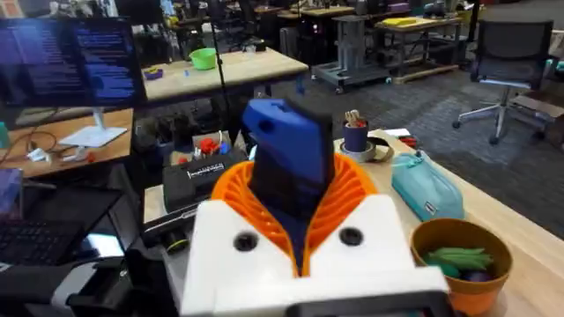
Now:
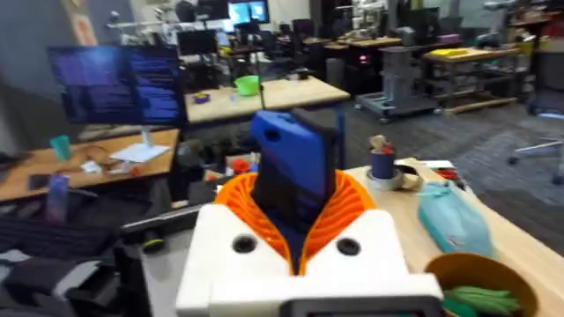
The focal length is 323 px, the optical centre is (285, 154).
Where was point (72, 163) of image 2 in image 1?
[14, 152]
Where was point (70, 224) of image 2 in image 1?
[28, 221]
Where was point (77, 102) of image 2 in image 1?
[13, 83]
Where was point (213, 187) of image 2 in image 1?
[188, 172]
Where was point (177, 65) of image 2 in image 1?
[131, 40]
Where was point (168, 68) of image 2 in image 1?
[121, 43]
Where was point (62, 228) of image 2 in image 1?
[22, 226]
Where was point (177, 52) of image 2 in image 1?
[129, 25]
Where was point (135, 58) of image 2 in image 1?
[81, 32]
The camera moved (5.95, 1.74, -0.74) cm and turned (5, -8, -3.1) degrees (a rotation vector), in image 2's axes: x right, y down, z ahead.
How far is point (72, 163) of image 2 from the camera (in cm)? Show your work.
Same point in image 1: (14, 152)
Lens distortion: small
Corrected for the turn = (14, 152) rotated by (-5, 8, 3.1) degrees = (83, 167)
Shift in x = 83 - 72 = 11 px
Pixels from centre = 83 - 285 = -202 px
Depth = (focal length × move right - pixels from centre × move ahead) / shift = (323 × 5.95 - (-202) × (-0.74)) / 11 = (1921.85 - 149.48) / 11 = 1772.37 / 11 = 161.1 cm
